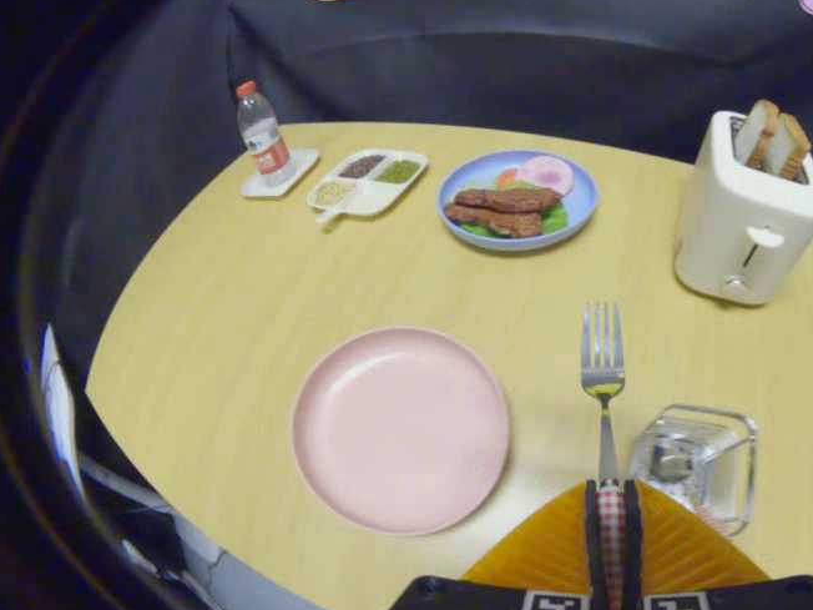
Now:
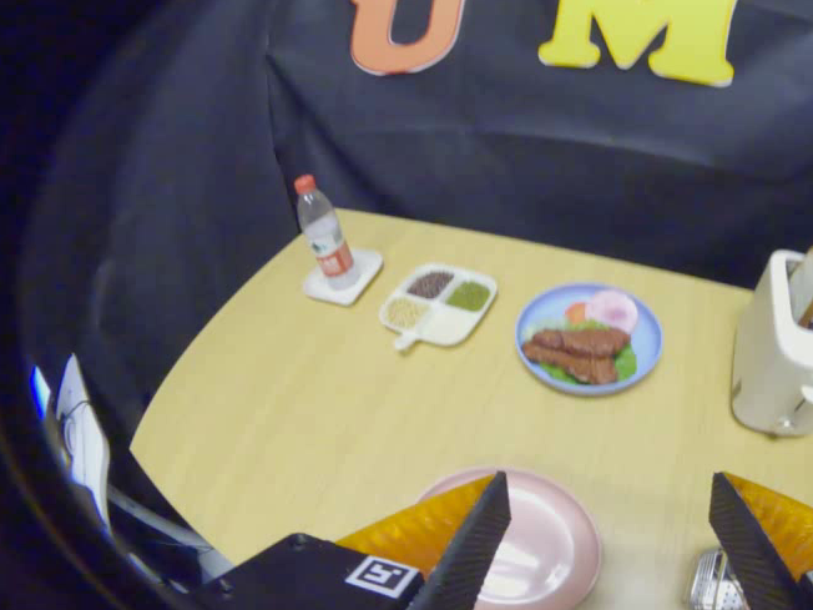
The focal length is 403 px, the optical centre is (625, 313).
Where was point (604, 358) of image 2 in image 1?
[529, 213]
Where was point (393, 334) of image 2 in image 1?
[317, 213]
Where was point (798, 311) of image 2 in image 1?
[741, 153]
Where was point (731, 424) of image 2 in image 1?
[674, 288]
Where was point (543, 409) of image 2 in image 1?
[461, 270]
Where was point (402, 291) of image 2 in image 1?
[332, 175]
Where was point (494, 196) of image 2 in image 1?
[437, 91]
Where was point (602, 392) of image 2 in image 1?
[527, 248]
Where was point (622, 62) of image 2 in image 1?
out of view
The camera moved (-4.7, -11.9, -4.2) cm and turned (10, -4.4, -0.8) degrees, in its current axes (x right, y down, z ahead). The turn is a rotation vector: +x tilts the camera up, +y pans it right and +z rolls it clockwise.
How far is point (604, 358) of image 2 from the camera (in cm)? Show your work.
In image 1: (529, 213)
Lens distortion: too large to triangulate
Depth ≈ 50.8 cm
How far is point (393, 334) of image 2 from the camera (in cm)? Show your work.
In image 1: (317, 213)
Lens distortion: too large to triangulate
Depth ≈ 51.7 cm
